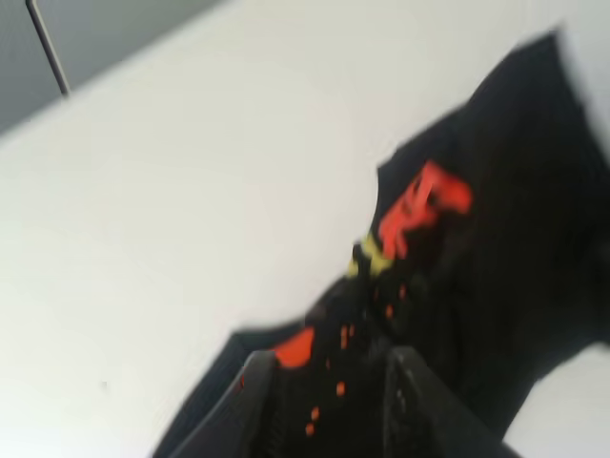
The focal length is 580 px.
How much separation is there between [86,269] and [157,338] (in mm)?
62

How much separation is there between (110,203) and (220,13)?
16.7 centimetres

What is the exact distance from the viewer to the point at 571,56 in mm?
455

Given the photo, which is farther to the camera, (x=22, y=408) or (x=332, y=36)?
(x=332, y=36)

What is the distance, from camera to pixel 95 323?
1.129ft

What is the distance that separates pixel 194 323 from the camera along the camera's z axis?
1.145 feet

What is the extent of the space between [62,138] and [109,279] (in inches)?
4.02

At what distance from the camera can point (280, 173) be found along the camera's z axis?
39.0 cm

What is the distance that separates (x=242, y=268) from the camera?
36.4 centimetres

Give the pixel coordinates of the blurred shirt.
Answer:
(496, 277)

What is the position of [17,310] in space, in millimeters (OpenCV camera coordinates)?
(-167, 49, 342)

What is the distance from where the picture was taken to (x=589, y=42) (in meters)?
0.463

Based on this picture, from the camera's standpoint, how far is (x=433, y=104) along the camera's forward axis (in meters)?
0.424

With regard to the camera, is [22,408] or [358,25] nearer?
[22,408]

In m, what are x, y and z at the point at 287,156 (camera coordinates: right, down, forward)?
(-0.011, -0.048, 0.396)

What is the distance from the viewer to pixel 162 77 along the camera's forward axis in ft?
1.335

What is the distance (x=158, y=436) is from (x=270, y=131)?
20.6 cm
